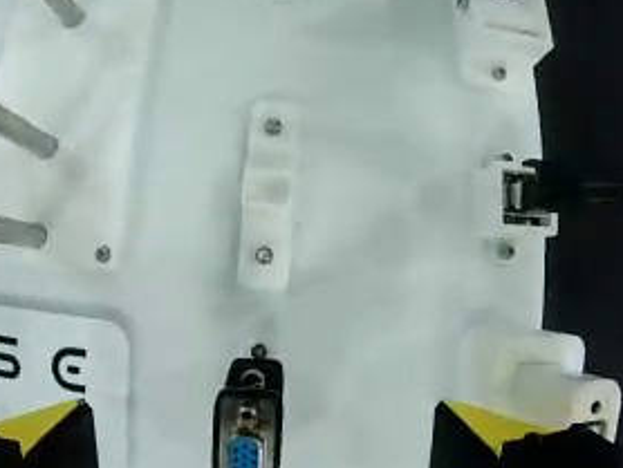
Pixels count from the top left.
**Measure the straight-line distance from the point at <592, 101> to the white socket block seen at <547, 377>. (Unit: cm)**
11.8 centimeters.

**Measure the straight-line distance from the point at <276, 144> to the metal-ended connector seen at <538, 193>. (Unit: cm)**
8.0 centimeters.

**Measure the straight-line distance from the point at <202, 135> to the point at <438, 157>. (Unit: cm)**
7.6 centimeters.

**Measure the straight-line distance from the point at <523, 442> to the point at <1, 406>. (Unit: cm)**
16.1 centimeters.

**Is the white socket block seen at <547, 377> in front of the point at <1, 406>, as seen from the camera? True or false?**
True.

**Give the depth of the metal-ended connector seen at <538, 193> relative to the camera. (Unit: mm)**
111 millimeters.

